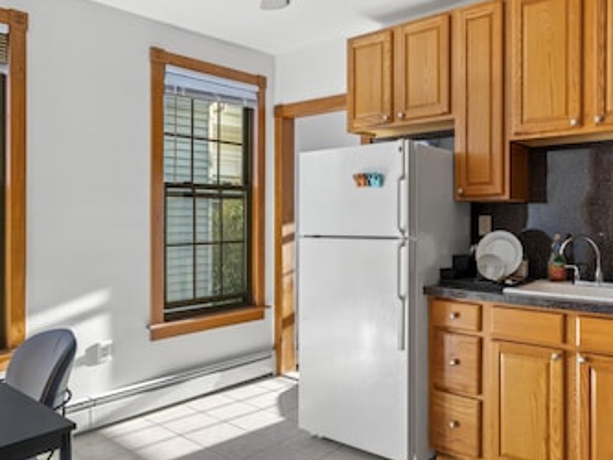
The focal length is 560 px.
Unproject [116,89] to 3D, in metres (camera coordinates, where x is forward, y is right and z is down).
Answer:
(3.53, -1.18, -0.89)

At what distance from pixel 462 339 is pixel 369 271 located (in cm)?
59

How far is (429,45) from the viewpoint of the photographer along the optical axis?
3.09 m

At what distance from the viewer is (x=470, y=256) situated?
327 centimetres

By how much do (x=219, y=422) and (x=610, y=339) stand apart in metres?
2.34

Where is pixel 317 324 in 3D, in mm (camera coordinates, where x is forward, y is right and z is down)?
(3242, 71, 546)

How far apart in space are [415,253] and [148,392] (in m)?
2.02

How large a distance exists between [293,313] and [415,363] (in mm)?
1902

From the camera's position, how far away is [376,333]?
2.94 m

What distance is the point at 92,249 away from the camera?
345 centimetres

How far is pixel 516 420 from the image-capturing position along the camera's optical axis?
2.60 metres

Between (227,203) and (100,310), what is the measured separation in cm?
126

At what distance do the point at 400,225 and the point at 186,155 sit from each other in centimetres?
189

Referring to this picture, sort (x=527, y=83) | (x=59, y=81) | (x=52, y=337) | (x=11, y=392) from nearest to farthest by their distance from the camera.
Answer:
(x=11, y=392) → (x=52, y=337) → (x=527, y=83) → (x=59, y=81)

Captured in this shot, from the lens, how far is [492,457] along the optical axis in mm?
2692

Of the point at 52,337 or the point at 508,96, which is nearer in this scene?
the point at 52,337

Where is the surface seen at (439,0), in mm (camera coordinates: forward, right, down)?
(3272, 804, -1383)

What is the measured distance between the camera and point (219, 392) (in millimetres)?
4119

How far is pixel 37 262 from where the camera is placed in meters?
3.21

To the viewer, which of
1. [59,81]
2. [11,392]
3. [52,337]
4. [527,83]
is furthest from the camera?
[59,81]

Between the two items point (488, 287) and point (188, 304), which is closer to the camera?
point (488, 287)

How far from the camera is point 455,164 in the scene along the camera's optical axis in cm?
304

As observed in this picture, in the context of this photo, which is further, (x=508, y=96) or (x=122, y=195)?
(x=122, y=195)
